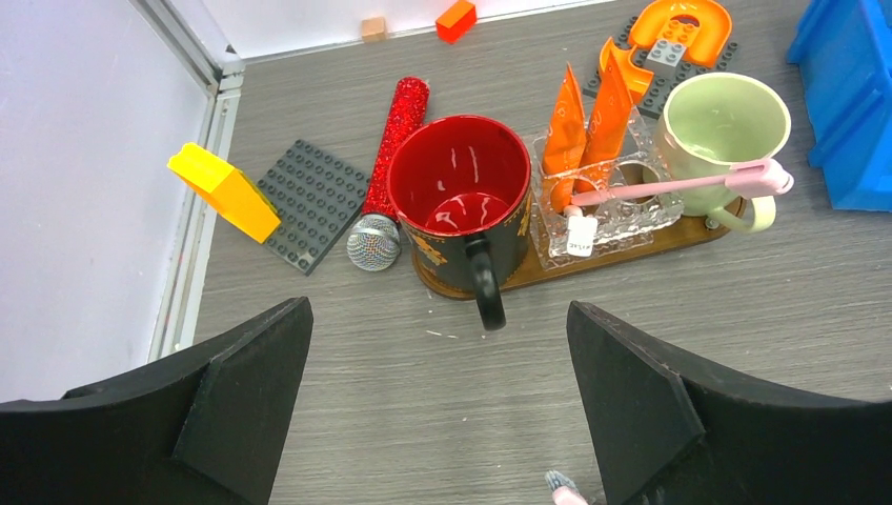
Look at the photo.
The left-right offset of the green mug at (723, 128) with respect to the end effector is 9.5 inches right.
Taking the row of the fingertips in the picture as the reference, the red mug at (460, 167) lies above it.
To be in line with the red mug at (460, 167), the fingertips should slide 0.6 inches right.
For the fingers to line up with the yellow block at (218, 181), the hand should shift 7.8 inches left.
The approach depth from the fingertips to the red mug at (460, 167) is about 8.9 inches.
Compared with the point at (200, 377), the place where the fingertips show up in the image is higher.
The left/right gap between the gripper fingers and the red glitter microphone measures 2.5 inches left.
